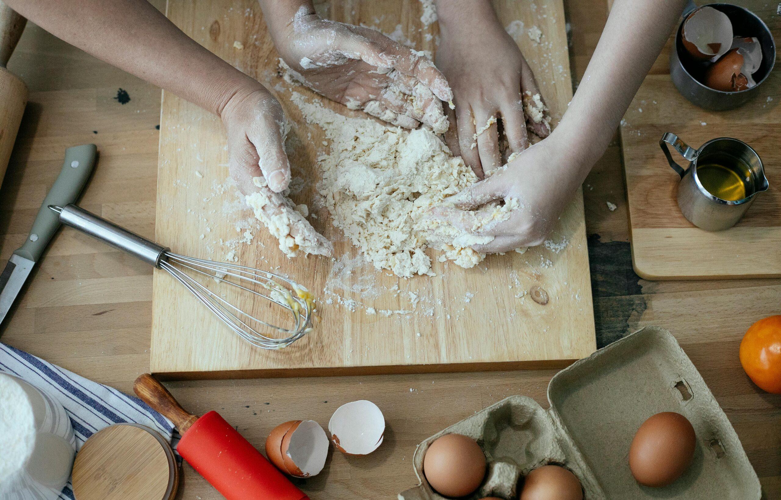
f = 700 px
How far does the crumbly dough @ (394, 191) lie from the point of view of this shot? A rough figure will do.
55 cm
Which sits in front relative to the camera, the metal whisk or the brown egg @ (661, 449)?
The brown egg
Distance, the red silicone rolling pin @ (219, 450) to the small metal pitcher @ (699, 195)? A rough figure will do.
42 cm
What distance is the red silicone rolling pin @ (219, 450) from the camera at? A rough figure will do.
51 cm
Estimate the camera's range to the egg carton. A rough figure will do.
52 cm
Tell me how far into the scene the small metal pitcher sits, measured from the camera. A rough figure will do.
55 cm
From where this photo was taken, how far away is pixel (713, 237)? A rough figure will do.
57 cm
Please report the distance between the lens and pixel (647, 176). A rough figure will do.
59 cm
